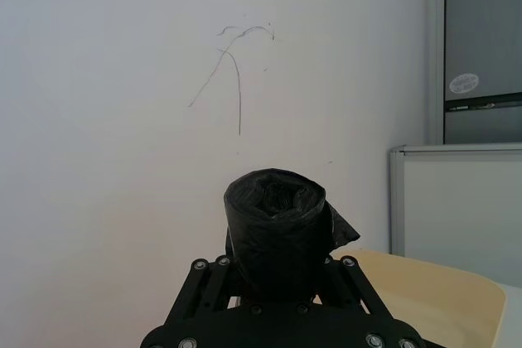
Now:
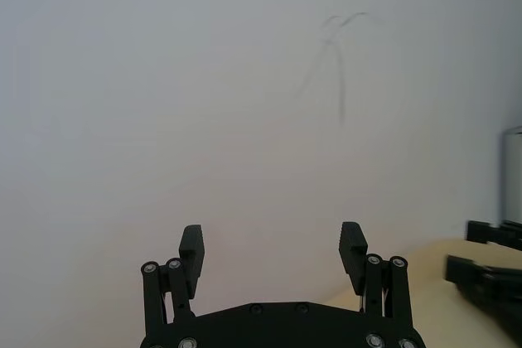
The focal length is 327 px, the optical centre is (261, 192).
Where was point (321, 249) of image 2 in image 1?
hidden
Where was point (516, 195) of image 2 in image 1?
[400, 206]
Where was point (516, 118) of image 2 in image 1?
[398, 139]
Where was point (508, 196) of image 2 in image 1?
[394, 208]
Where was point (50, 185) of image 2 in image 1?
out of view
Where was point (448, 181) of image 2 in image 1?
[344, 195]
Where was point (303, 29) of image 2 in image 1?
[197, 36]
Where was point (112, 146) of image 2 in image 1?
out of view
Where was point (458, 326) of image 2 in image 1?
hidden
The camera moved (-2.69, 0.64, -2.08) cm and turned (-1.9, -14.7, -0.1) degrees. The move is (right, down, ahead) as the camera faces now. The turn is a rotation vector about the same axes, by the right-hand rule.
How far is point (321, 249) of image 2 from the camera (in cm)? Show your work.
Match in image 1: hidden, so can't triangulate
Estimated depth: about 47.7 cm
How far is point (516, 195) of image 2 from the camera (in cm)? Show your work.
Match in image 1: (400, 206)
Lens distortion: small
Without the rotation = (400, 206) rotated by (1.9, 14.7, 0.1) degrees = (514, 197)
Parallax in x = 514 - 516 = -2 px, too small to triangulate
Estimated depth: about 72.6 cm
